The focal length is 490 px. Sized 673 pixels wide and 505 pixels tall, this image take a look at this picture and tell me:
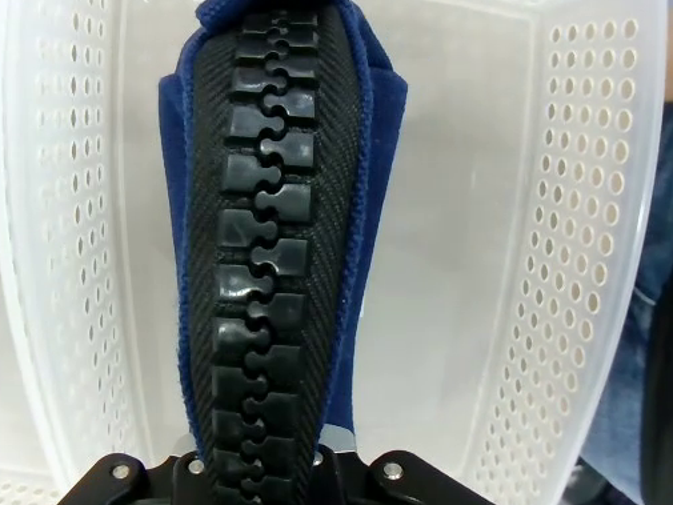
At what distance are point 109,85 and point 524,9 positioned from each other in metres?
0.202

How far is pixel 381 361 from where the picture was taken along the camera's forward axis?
0.795 feet

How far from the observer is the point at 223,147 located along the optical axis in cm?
6.4

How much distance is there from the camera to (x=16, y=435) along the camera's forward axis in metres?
0.262

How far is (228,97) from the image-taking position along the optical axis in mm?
65

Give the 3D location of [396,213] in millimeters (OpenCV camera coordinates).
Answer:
(28, -18, 226)

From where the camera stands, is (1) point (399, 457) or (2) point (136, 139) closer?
(1) point (399, 457)

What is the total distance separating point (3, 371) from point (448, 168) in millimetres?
285

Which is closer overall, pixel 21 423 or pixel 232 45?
pixel 232 45

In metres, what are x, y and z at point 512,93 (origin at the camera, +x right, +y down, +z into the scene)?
(0.081, -0.074, 0.208)

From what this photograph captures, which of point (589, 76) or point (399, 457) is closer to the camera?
point (399, 457)

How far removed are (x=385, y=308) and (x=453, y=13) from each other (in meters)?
0.144

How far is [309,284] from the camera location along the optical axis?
66 millimetres

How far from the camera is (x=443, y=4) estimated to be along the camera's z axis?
19.7 centimetres

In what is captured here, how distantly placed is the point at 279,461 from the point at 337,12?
7.2 cm

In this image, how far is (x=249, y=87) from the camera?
0.211ft

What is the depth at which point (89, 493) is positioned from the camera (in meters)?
0.083

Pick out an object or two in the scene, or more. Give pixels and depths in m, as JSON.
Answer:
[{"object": "pouch", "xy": [275, 221], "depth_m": 0.064}]
